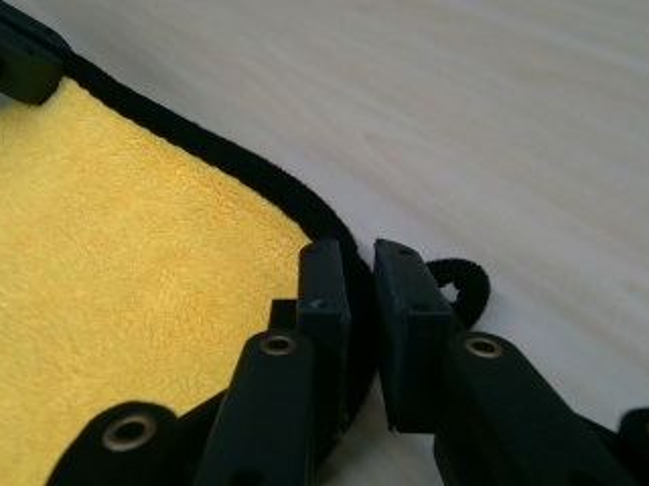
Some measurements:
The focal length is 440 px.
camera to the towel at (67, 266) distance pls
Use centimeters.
about 15cm
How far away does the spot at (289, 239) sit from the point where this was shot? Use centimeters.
about 13cm
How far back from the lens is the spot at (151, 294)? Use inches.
about 5in
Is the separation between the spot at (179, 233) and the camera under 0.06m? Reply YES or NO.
NO
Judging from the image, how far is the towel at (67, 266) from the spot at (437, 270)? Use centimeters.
about 12cm
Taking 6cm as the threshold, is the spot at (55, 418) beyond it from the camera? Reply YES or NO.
YES
